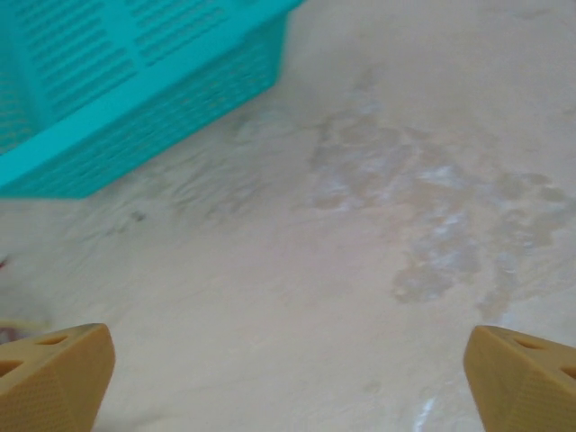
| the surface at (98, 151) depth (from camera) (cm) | 22 |
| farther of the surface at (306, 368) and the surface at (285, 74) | surface at (285, 74) |
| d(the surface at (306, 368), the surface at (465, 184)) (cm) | 16 |
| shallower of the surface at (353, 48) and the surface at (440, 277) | surface at (440, 277) |
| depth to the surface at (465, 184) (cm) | 24 |
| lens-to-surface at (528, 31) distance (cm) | 26 |
